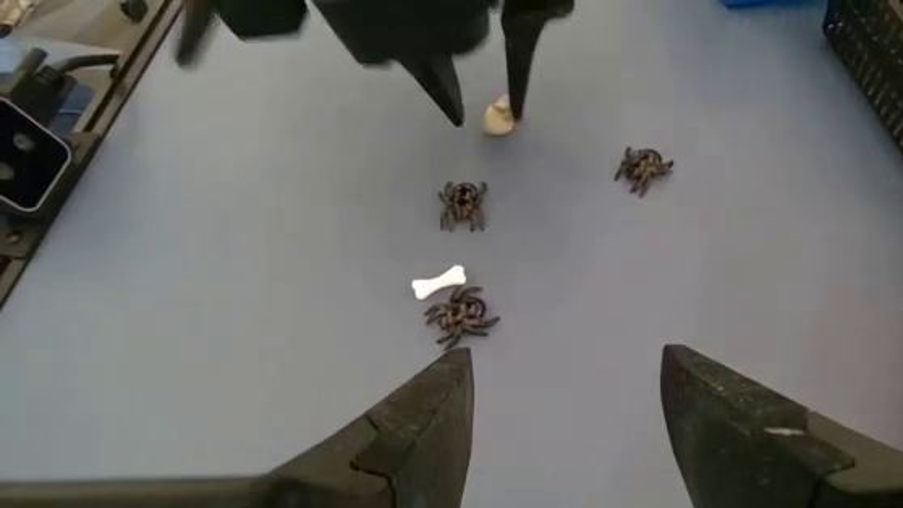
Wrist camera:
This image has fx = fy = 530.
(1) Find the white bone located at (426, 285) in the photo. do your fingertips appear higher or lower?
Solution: Lower.
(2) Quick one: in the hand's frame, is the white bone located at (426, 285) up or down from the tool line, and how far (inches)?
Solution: Down: 1.2 in.
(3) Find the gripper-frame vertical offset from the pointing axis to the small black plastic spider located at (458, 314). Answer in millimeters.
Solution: Down: 40 mm.
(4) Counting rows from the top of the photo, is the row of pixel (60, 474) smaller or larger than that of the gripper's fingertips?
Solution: Larger.
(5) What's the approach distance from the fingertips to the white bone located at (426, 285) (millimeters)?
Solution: ~136 mm.
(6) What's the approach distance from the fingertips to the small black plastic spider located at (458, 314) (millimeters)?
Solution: ~126 mm.
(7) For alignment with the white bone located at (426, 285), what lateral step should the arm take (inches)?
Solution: Left: 2.1 in.
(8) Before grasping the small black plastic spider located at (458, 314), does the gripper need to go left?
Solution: Yes.
